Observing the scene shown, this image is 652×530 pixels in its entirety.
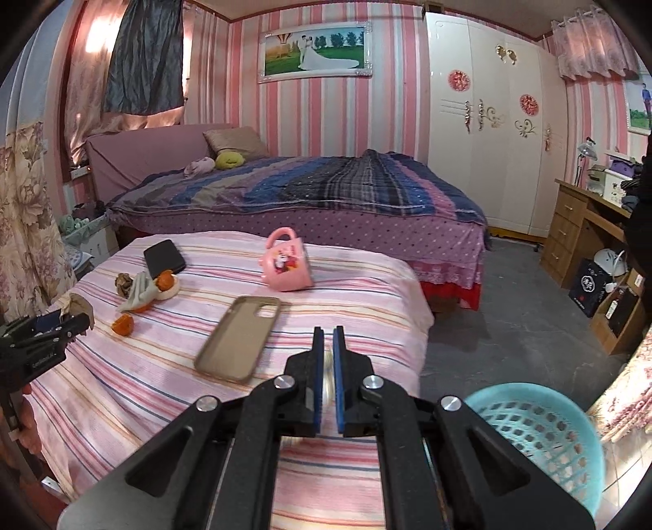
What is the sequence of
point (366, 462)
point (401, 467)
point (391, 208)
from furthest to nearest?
1. point (391, 208)
2. point (366, 462)
3. point (401, 467)

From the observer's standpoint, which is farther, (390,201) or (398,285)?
(390,201)

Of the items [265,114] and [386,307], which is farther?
[265,114]

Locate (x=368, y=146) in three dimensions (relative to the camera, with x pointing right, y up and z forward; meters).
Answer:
(0.463, 1.341, 2.519)

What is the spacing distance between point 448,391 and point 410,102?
2694 millimetres

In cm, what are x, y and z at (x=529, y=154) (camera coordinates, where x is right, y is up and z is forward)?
(190.1, 106.1, 159.8)

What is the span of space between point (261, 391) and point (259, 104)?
10.596 ft

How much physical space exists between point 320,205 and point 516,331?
108.9cm

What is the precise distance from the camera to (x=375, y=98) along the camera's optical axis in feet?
7.341

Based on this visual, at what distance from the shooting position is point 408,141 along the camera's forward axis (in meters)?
2.398

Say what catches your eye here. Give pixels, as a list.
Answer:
- wooden desk [587,228]
- basket [538,432]

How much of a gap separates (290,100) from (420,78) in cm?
149.4

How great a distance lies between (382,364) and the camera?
0.256 m

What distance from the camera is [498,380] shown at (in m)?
0.717

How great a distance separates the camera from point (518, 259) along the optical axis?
5.330ft

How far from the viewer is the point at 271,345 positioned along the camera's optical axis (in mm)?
288

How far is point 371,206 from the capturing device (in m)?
0.874

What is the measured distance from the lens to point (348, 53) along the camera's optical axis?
200.0cm
